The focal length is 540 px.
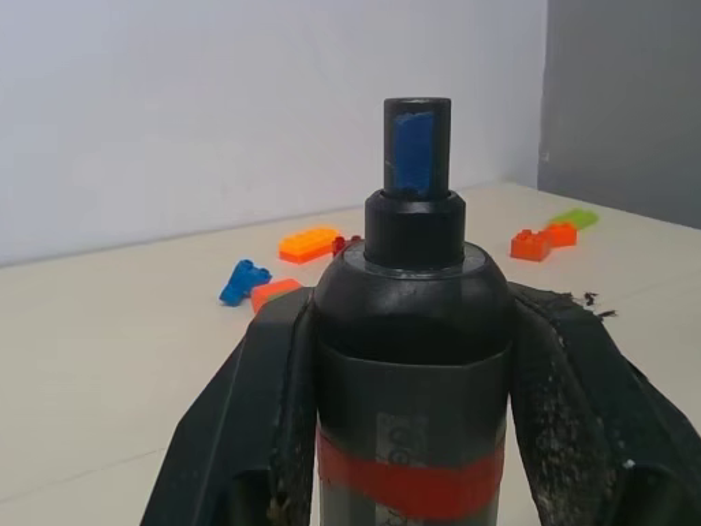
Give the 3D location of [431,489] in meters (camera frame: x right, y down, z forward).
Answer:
(0.013, 0.035, 0.084)

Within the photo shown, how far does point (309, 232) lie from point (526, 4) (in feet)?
1.615

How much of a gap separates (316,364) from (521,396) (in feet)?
0.108

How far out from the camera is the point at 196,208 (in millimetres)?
634

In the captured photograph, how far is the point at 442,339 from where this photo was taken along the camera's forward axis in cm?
7.8

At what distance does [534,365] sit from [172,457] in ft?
0.167

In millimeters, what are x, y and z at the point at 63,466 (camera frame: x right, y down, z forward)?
(-145, 103, 275)

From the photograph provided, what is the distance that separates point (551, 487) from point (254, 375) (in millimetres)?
43

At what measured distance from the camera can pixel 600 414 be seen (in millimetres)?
61

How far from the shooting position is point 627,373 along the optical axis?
0.066 meters

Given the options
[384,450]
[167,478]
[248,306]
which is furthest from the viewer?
[248,306]

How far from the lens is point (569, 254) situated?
0.527 m

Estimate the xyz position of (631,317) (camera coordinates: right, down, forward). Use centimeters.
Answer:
(21.1, 4.1, 39.7)

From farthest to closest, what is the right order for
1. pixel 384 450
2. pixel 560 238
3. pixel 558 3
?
pixel 558 3
pixel 560 238
pixel 384 450

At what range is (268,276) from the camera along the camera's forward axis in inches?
18.32

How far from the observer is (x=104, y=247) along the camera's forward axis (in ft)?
1.973

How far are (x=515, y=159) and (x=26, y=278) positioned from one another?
0.687 meters

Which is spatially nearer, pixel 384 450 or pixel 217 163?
pixel 384 450

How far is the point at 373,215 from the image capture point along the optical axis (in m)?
0.085

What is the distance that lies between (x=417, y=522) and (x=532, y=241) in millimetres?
462

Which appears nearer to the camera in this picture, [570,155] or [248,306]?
[248,306]

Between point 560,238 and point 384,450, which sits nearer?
point 384,450

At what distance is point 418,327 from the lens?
7.8 centimetres
